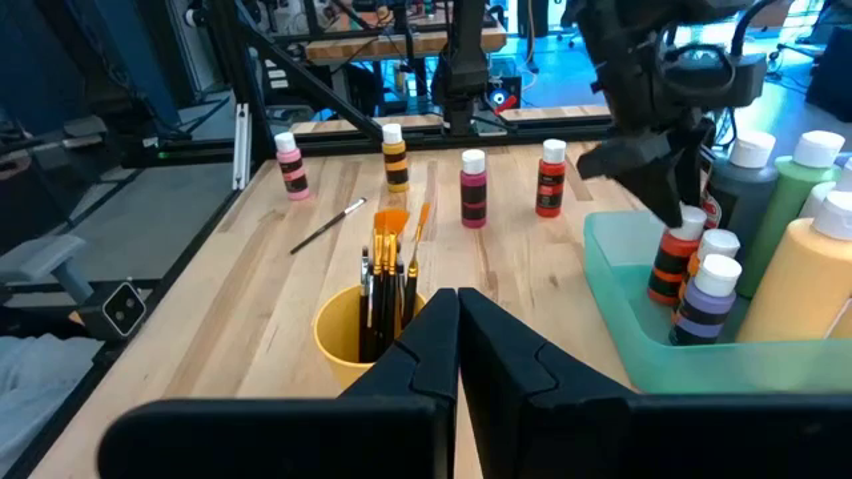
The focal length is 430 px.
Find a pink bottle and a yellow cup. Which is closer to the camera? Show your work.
Pink bottle: at (288, 155), depth: about 62.0 cm
Yellow cup: at (336, 327), depth: about 32.1 cm
Comparison: 32.1 < 62.0
Closer to the camera: yellow cup
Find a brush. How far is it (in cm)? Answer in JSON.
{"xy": [427, 205], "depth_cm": 58.6}
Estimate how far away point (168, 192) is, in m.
2.556
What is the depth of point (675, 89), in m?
0.334
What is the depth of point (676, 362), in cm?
31.3
